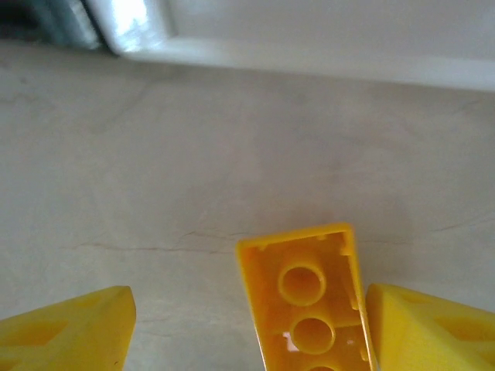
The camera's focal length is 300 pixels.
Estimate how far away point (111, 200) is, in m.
0.113
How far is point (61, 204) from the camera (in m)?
0.117
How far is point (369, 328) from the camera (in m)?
0.086
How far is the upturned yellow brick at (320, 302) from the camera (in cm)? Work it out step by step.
Actual size ~ 3.3 cm
Edge pixels: (252, 314), (362, 295)
Size in pixels = sqrt((362 - 252)**2 + (314 - 295)**2) = 112 px
Depth = focal length * actual size / size in pixels = 300 * 3.3 / 112 = 8.8 cm
